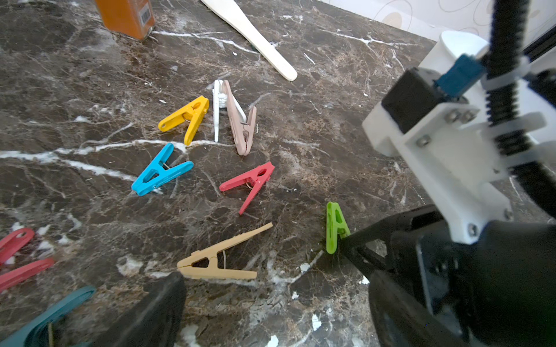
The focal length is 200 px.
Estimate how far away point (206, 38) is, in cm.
26.7
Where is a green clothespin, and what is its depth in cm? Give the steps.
Position in the image: (336, 225)
Edge pixels: (326, 228), (348, 228)
Size in pixels = 348 - 326 = 22 px
Real size ≈ 2.1 cm
Depth = focal length * real size / size in pixels = 200 * 2.1 / 22 = 19.1 cm
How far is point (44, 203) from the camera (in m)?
0.146
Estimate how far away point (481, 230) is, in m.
0.096
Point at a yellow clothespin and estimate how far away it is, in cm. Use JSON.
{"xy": [192, 112], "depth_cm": 19.9}
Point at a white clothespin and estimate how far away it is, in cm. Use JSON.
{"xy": [219, 97], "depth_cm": 21.4}
